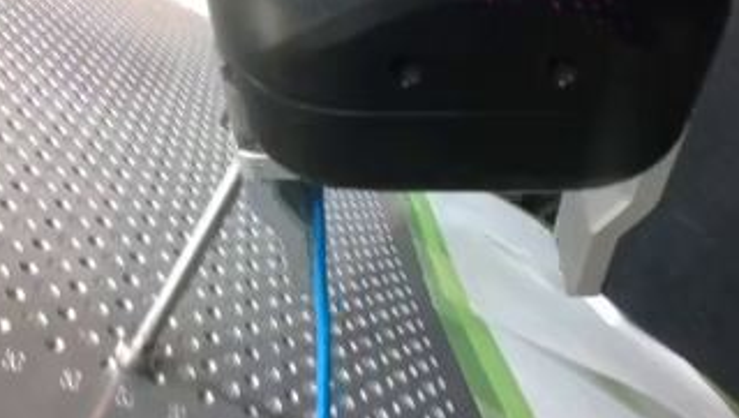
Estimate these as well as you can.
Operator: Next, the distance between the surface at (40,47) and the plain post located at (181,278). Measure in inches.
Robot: 12.2 inches
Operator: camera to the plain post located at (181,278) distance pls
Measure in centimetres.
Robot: 26.8 centimetres
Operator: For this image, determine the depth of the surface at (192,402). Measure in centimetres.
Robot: 27.6 centimetres
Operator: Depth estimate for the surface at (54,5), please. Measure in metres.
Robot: 0.589 metres
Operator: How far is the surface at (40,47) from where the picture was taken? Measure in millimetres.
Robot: 499 millimetres
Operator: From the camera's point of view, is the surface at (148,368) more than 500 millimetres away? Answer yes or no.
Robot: no
